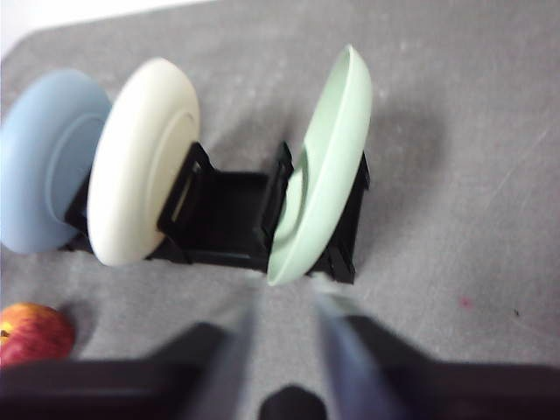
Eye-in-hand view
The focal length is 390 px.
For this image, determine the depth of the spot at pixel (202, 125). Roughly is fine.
about 21 inches
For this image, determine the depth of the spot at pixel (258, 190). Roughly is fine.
about 18 inches
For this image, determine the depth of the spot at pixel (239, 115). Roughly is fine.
about 21 inches
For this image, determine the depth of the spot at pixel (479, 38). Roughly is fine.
about 19 inches
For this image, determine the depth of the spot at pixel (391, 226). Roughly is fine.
about 15 inches
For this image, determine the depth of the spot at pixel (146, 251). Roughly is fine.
about 15 inches
